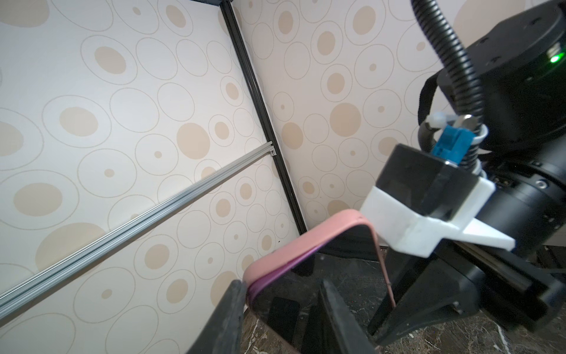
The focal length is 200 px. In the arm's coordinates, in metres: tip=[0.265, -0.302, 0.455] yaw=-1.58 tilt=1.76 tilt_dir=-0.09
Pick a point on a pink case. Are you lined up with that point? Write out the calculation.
Pink case: pixel (306, 237)
Where the gripper would land if lowered vertically: (278, 291)
Gap right in the picture ~ 0.020 m
Gap up in the picture ~ 0.010 m
Picture right, in the arm's axes = (cos(yaw), sin(yaw)) = (cos(-1.58), sin(-1.58)) = (-0.009, -1.000)
Picture up, in the arm's axes = (-sin(yaw), cos(yaw)) = (1.000, -0.009)
Move = gap right * picture right + gap up * picture up = 0.020 * (-0.009, -1.000) + 0.010 * (1.000, -0.009) = (0.010, -0.020) m
Goal = tip + move = (0.265, -0.302) + (0.010, -0.020) = (0.275, -0.322) m
Distance to move = sqrt(0.010**2 + (-0.020)**2) = 0.022 m
Lined up (within 0.02 m)? 0.022 >= 0.02, so no
